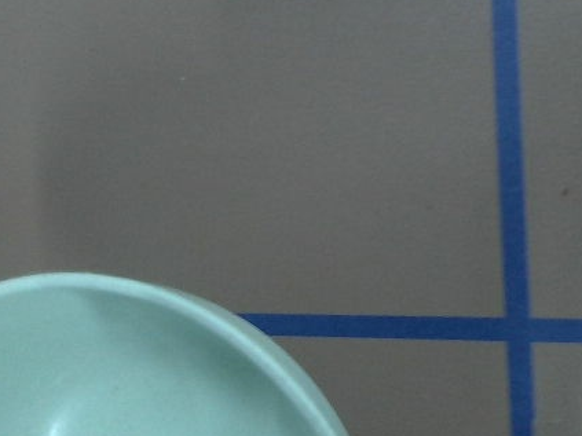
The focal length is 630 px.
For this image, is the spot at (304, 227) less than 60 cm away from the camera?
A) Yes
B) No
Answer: A) Yes
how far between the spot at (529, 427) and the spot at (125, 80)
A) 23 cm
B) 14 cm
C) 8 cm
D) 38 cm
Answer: A) 23 cm
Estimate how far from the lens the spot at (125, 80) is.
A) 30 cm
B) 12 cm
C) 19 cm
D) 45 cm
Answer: A) 30 cm
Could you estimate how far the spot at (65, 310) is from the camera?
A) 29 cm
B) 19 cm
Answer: B) 19 cm
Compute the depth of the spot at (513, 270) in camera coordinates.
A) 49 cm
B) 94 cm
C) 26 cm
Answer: C) 26 cm
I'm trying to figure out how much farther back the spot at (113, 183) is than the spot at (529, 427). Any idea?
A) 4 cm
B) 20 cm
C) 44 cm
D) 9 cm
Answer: A) 4 cm
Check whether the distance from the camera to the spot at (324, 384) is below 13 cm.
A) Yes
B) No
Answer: B) No
